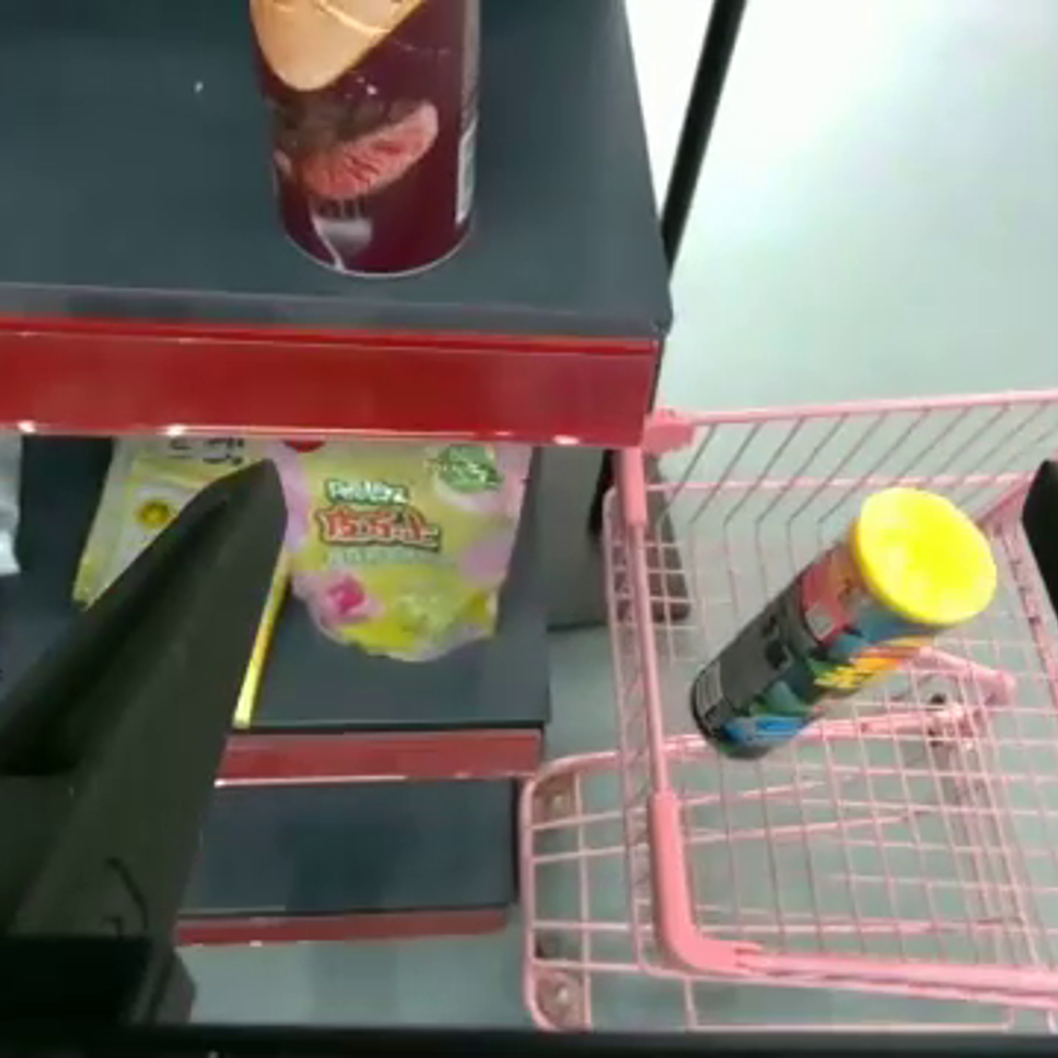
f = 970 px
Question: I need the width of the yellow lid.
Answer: 6.8 centimetres.

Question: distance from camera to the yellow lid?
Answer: 44.1 centimetres.

